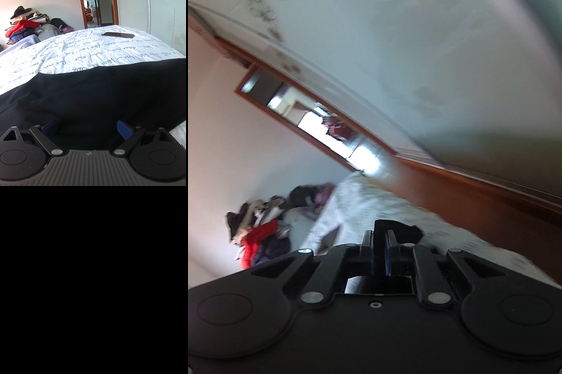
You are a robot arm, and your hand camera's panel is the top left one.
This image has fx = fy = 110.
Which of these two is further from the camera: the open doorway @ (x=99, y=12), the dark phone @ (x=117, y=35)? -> open doorway
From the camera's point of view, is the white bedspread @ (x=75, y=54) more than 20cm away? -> Yes
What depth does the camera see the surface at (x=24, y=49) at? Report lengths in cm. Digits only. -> 55.8
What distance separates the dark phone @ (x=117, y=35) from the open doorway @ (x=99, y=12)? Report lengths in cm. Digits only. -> 357.8
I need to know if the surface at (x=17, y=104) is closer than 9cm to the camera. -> No
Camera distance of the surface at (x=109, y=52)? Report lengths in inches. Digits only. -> 12.5
